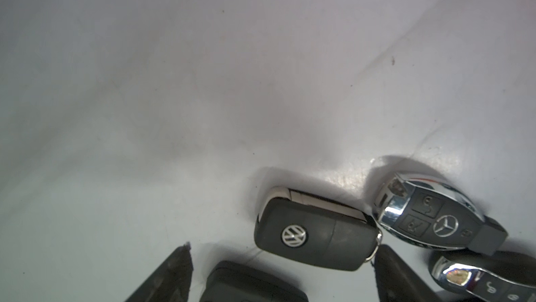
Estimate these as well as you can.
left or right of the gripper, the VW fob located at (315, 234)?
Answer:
right
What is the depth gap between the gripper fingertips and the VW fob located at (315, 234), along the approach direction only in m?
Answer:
0.019
